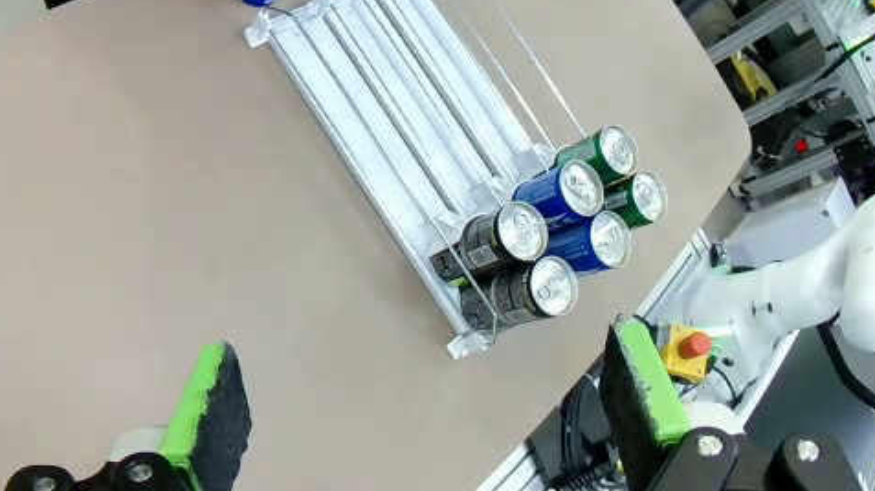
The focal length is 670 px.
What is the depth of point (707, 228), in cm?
219.9
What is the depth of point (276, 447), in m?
0.520
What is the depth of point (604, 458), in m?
0.791
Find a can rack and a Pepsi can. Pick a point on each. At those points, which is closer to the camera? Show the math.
Can rack: at (437, 145), depth ≈ 68.2 cm
Pepsi can: at (597, 244), depth ≈ 55.7 cm
Compare the depths: 55.7 < 68.2
Closer: Pepsi can
